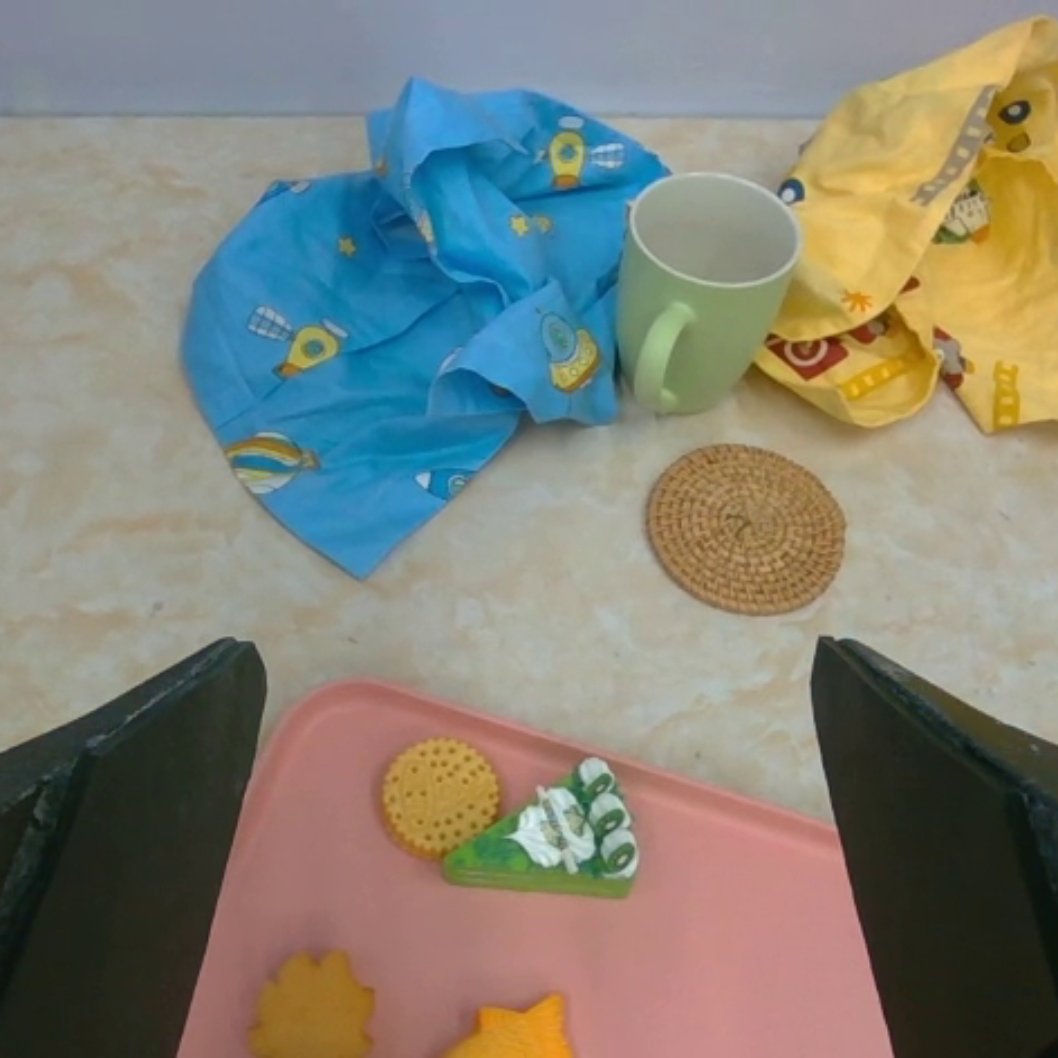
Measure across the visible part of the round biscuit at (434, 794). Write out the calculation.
Actual span ≈ 4.8 cm
Endpoints: (385, 829), (487, 759)
Span in pixels = √((487 − 385)² + (829 − 759)²) = 124 px
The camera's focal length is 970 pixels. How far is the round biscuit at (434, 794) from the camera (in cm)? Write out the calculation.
Distance = focal length × actual span ÷ span in pixels = 970 × 4.8 ÷ 124 = 37.5 cm
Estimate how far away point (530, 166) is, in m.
0.59
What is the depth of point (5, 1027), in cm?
7.9
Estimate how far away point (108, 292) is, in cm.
54.2
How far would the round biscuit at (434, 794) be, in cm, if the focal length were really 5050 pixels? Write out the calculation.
Distance = focal length × actual span ÷ span in pixels = 5050 × 4.8 ÷ 124 = 195.5 cm
